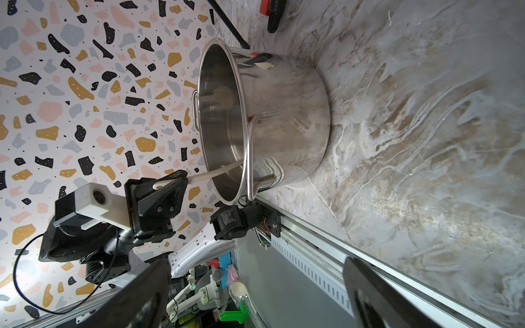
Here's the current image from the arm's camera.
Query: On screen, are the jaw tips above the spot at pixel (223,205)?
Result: No.
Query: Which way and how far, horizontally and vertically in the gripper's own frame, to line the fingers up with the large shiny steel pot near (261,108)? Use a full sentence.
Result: The alignment correction needed for the large shiny steel pot near (261,108) in gripper coordinates is 0.1in to the right and 1.6in up.
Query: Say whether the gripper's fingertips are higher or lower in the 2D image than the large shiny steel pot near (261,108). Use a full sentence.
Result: In the 2D image, the gripper's fingertips appear lower than the large shiny steel pot near (261,108).
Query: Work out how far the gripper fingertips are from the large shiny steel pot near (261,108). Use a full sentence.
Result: Right now, the large shiny steel pot near (261,108) is 7.2in from the gripper tips.
